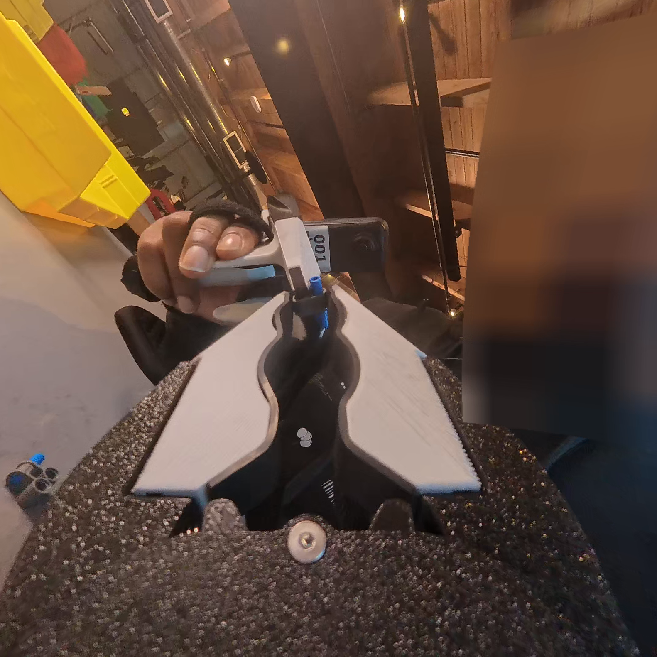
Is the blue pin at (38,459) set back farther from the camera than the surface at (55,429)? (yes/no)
No.
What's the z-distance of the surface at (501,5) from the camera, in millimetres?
2362
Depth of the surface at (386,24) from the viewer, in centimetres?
305.9
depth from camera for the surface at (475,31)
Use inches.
102.5
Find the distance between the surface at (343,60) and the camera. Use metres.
3.603
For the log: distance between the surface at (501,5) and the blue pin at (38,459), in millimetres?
3441
